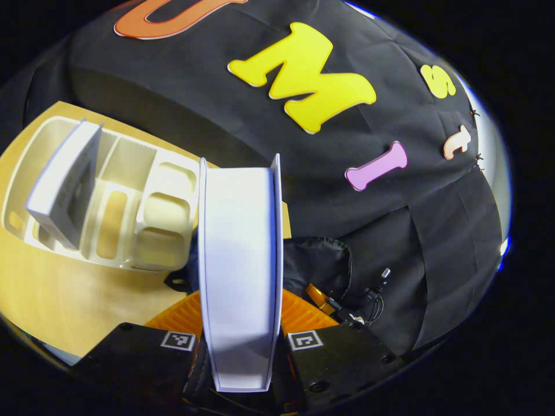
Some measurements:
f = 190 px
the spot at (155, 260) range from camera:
10.0 inches.
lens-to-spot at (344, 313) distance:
14.3 inches.
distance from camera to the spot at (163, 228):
10.2 inches.
